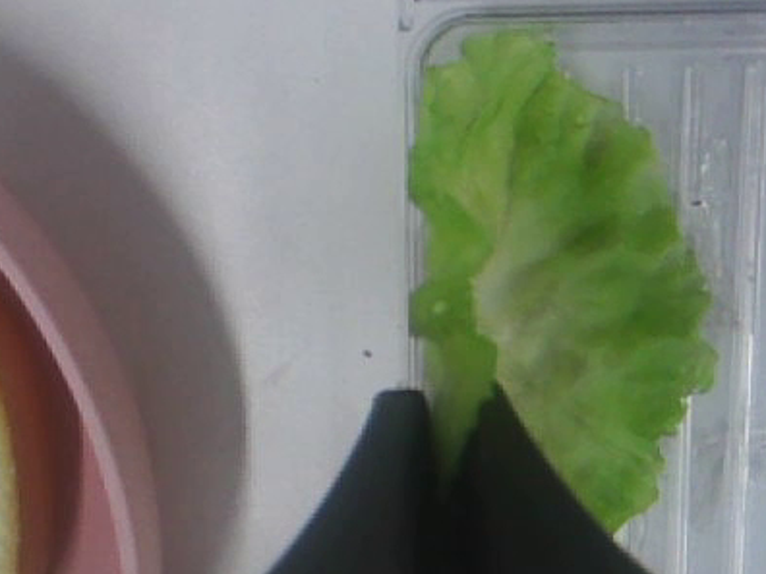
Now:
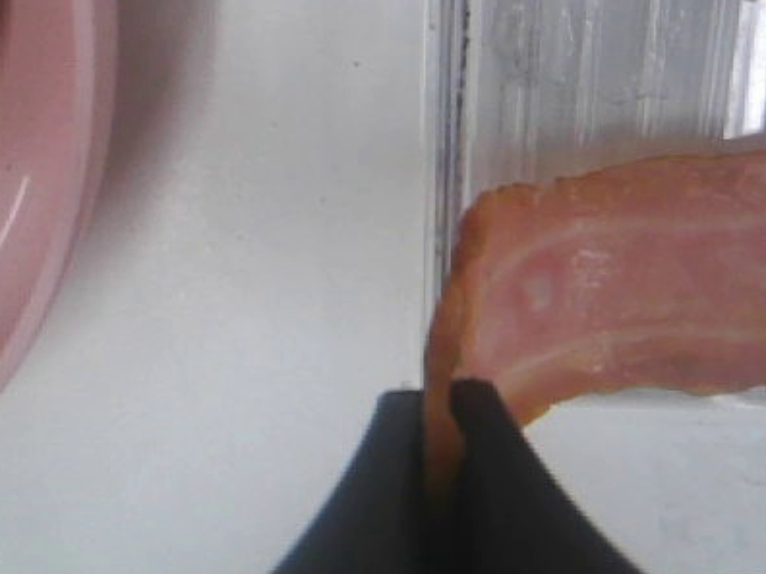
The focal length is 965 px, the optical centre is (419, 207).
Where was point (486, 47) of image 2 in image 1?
hidden
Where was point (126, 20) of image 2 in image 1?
[172, 535]
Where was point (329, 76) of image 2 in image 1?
out of view
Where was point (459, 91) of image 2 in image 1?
out of view
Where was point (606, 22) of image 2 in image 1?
hidden
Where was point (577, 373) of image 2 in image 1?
out of view
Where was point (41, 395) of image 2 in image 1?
out of view
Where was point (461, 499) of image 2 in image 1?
on the gripper
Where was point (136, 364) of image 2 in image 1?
out of view
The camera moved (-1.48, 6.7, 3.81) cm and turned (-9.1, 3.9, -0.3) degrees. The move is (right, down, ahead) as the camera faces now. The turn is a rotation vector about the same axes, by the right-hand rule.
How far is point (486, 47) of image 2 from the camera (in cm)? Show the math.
In image 1: hidden, so can't triangulate
Depth: about 16.6 cm
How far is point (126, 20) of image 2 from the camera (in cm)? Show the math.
In image 1: (172, 535)
Lens distortion: small
With the camera's turn undone = (172, 535) rotated by (9.1, -3.9, 0.3) degrees = (111, 375)
Parallax in y = 375 - 20 = 355 px
Pixels from centre = 375 - 207 = 168 px
Depth = (focal length * move down - pixels from centre * move ahead) / parallax = (965 * 6.7 - 168 * 3.81) / 355 = (6465.5 - 640.08) / 355 = 5825.42 / 355 = 16.4 cm
